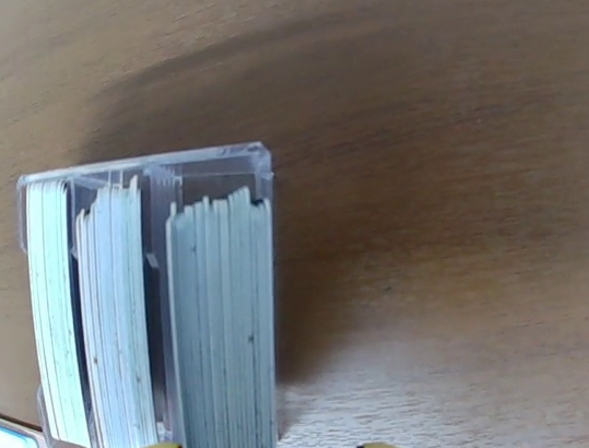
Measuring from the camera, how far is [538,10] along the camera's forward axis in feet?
0.428

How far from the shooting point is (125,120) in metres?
0.177

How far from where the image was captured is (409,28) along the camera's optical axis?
0.144 m

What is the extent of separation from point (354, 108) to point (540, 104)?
0.064 metres

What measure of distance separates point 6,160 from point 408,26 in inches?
7.81

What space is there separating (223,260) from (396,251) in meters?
0.080

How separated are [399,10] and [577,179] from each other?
0.084m

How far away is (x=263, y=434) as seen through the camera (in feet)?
0.274

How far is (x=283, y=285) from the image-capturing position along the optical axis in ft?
0.529

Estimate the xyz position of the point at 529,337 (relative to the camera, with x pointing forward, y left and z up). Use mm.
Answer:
(138, -80, -38)

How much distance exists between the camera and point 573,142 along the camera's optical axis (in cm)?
13.1

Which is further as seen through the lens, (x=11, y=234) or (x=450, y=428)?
(x=11, y=234)

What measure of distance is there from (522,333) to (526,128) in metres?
0.069

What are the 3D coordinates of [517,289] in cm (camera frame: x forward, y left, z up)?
(13.9, -7.4, -2.2)

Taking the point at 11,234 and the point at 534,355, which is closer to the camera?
the point at 534,355

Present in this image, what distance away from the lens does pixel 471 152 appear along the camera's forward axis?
14.1 cm

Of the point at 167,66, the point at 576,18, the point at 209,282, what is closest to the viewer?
the point at 209,282

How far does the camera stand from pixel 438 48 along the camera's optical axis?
142 millimetres

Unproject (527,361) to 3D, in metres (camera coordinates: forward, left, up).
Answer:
(0.139, -0.080, -0.047)

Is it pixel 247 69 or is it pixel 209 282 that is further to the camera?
pixel 247 69

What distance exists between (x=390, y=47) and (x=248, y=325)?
0.108m

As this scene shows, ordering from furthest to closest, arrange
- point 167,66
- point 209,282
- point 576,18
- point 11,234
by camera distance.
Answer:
1. point 11,234
2. point 167,66
3. point 576,18
4. point 209,282

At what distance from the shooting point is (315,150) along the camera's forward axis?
0.156 metres
